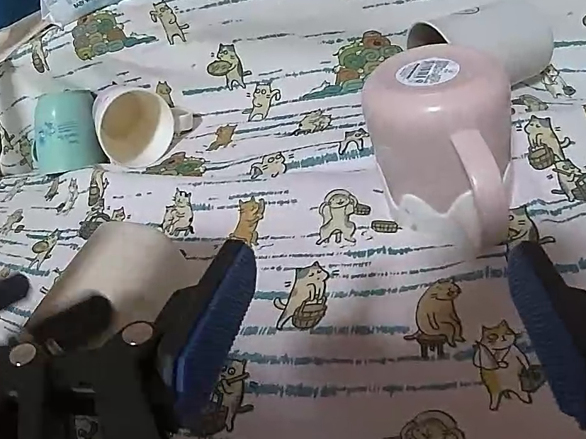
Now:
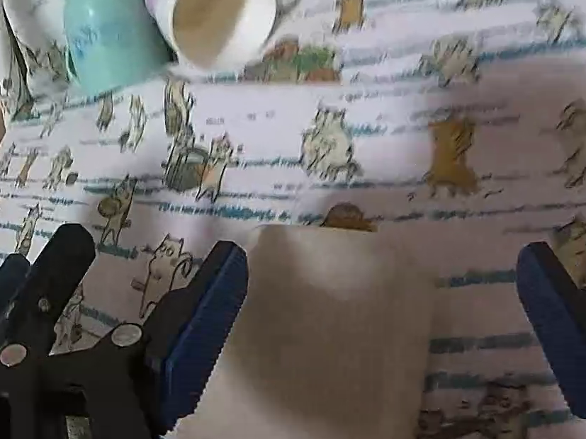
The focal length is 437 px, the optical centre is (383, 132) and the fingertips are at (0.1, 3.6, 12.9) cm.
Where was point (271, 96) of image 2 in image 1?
[152, 182]
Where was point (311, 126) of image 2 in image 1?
[172, 202]
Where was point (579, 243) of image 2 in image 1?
[312, 278]
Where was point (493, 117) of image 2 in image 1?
[279, 199]
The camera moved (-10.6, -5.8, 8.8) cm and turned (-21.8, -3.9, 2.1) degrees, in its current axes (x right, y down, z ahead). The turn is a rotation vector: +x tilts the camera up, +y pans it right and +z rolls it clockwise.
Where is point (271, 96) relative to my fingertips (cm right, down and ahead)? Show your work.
Match in image 1: (152, 182)
Lens distortion: too large to triangulate
Estimated depth: about 24.3 cm
Right of the camera: about -6.4 cm
Down from the camera: about -2.1 cm
Offset = (right, down, depth) - fingertips = (-6.4, -2.1, 24.3) - (0.1, 3.6, 12.9) = (-6.5, -5.7, 11.4) cm
Between the fingers? no
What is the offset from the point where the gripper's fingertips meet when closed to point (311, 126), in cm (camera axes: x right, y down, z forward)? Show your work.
Match in image 1: (172, 202)
Lens distortion: too large to triangulate
Estimated depth: about 23.5 cm
Right of the camera = (x - centre x) * depth / focal length = (311 - 383) * 23.5 / 437 = -3.9 cm
Down from the camera = (y - centre y) * depth / focal length = (126 - 132) * 23.5 / 437 = -0.3 cm
Offset = (right, down, depth) - fingertips = (-3.9, -0.3, 23.5) - (0.1, 3.6, 12.9) = (-4.0, -3.9, 10.6) cm
Between the fingers? no
